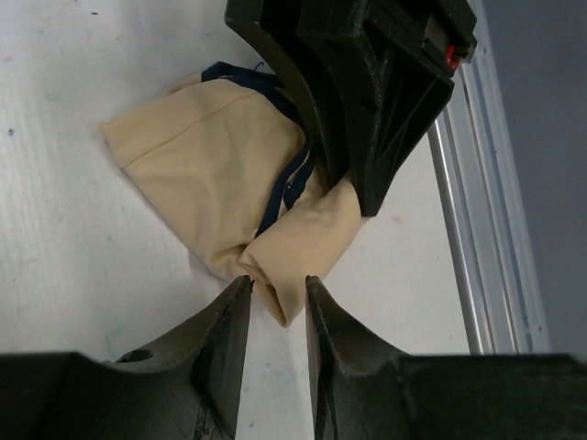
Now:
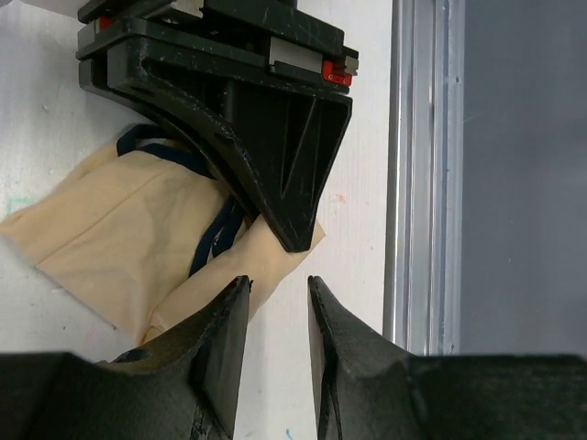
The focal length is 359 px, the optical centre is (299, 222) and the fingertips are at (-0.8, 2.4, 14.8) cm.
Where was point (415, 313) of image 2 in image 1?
[493, 302]
